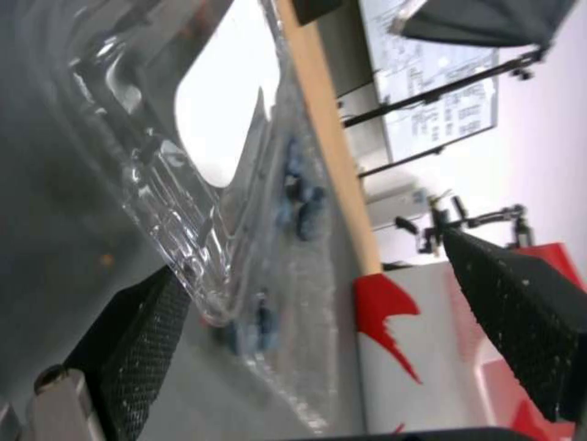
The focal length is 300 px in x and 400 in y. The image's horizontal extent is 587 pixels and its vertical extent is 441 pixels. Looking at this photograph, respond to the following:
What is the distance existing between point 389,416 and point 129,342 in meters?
0.417

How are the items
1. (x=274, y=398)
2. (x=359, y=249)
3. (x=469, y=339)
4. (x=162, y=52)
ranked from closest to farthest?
(x=162, y=52) < (x=274, y=398) < (x=469, y=339) < (x=359, y=249)

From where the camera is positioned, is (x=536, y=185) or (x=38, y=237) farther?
(x=536, y=185)

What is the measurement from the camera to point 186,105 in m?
0.173

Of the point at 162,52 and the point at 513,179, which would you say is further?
the point at 513,179

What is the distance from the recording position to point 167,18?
0.169m

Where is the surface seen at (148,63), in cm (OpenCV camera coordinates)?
(-7.4, -6.1, 15.0)

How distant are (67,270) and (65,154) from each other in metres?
0.031

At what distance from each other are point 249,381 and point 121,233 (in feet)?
0.347

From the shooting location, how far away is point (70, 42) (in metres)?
0.113

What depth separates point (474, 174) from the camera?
2.919 meters

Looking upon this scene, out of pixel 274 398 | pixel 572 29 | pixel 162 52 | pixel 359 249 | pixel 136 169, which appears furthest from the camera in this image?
pixel 572 29

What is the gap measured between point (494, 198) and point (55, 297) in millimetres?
3628

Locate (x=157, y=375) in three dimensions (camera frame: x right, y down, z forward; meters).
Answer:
(-0.041, 0.034, 0.089)

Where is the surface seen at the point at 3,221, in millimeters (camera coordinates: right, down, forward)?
(-85, 0, 86)

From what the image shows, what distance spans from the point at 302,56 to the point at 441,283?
32.9 centimetres

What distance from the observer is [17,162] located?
0.299 feet

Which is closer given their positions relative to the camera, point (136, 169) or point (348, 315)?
point (136, 169)

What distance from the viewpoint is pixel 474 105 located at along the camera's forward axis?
2427mm

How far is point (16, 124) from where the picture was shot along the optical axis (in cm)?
9.2

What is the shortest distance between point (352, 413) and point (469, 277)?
1.066 ft

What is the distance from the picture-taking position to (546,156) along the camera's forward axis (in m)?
2.700

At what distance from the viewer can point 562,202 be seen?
9.612ft
